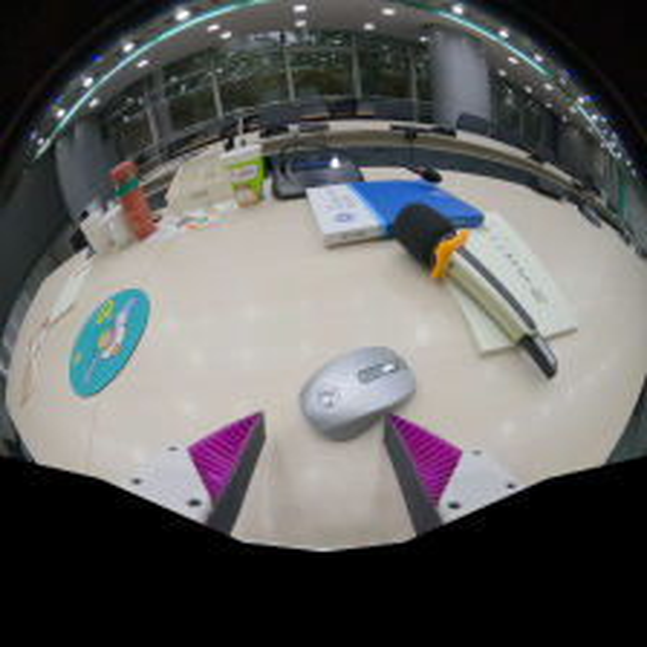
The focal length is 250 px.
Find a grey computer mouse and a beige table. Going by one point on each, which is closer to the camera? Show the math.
Grey computer mouse: pixel (353, 388), depth ≈ 18.7 cm
Beige table: pixel (246, 319), depth ≈ 28.6 cm
Depths: 18.7 < 28.6
Closer: grey computer mouse
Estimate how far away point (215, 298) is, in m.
0.315
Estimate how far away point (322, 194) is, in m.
0.445
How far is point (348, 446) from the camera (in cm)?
18.9
